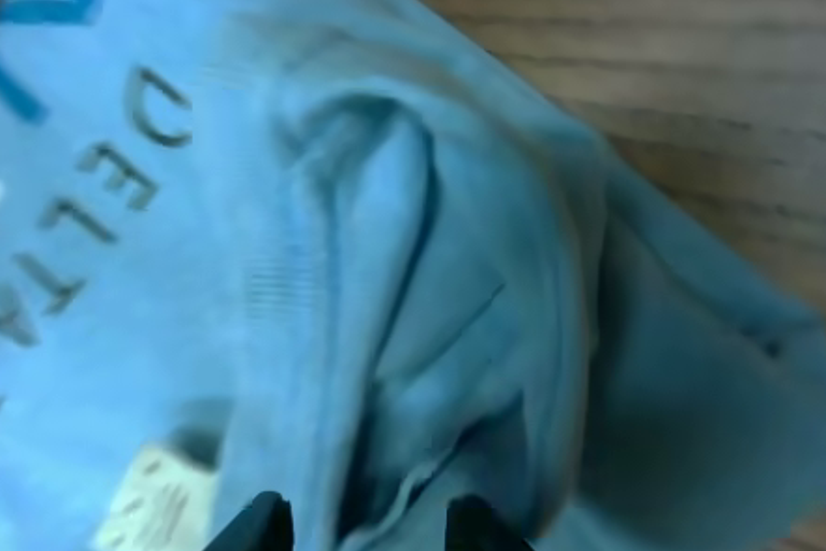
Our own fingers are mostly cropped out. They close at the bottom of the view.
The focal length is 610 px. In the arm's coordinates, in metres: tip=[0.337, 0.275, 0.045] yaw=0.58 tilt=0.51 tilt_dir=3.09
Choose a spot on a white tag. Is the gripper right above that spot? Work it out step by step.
White tag: at (154, 533)
Going straight down, the gripper lands at: (417, 469)
Offset right in the picture ≈ -0.065 m
Offset up in the picture ≈ -0.027 m
Picture right, in the arm's axes = (cos(yaw), sin(yaw)) = (cos(0.58), sin(0.58)) = (0.836, 0.548)
Picture up, in the arm's axes = (-sin(yaw), cos(yaw)) = (-0.548, 0.836)
Move = offset right * picture right + offset up * picture up = -0.065 * (0.836, 0.548) + (-0.027) * (-0.548, 0.836) = (-0.040, -0.058) m
Target = tip + move = (0.337, 0.275) + (-0.040, -0.058) = (0.297, 0.217) m
Length of the move = sqrt((-0.040)^2 + (-0.058)^2) = 0.070 m
Lined up (within 0.02 m)? 0.070 >= 0.02, so no
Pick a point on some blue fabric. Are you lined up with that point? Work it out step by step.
Blue fabric: at (283, 256)
Going straight down, the gripper lands at: (417, 469)
Offset right in the picture ≈ -0.029 m
Offset up in the picture ≈ 0.040 m
Picture right, in the arm's axes = (cos(yaw), sin(yaw)) = (cos(0.58), sin(0.58)) = (0.836, 0.548)
Picture up, in the arm's axes = (-sin(yaw), cos(yaw)) = (-0.548, 0.836)
Move = offset right * picture right + offset up * picture up = -0.029 * (0.836, 0.548) + 0.040 * (-0.548, 0.836) = (-0.046, 0.018) m
Target = tip + move = (0.337, 0.275) + (-0.046, 0.018) = (0.291, 0.293) m
Length of the move = sqrt((-0.046)^2 + 0.018^2) = 0.049 m
Lined up (within 0.02 m)? 0.049 >= 0.02, so no
